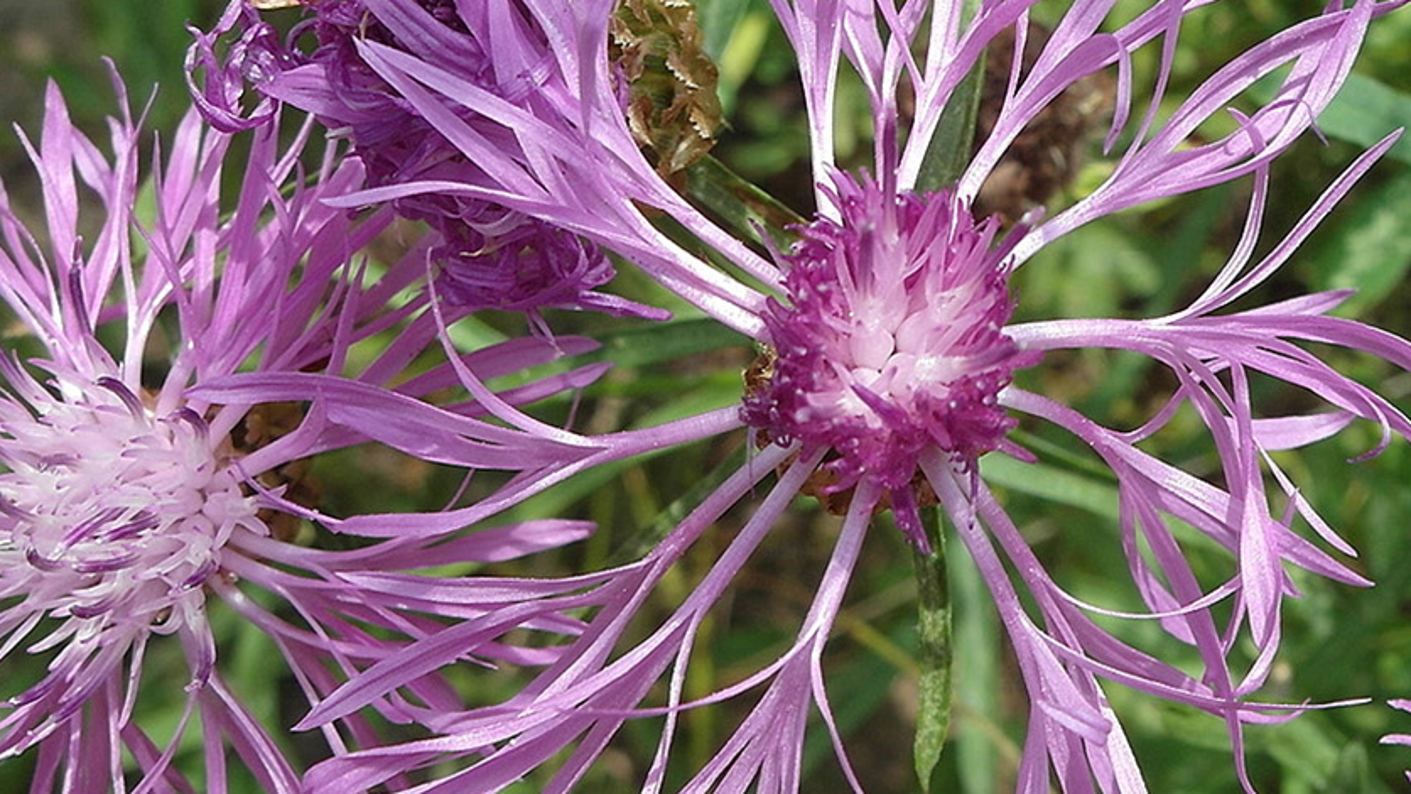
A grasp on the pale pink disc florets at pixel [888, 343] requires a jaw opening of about 1.1 centimeters.
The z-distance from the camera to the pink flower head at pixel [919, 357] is 7.5 centimeters.
